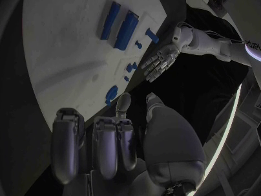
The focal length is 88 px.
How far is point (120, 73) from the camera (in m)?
0.295
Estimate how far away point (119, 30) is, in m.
0.140
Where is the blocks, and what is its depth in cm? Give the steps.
Pixel: (127, 27)
Edges: (118, 48), (134, 14)
Apparent span = sqrt((134 - 118)^2 + (48 - 14)^2) = 38 px
Real span: about 6.2 cm
Distance from the camera = focal length * real span / apparent span = 88 * 6.2 / 38 = 14.4 cm
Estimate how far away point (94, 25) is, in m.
0.101
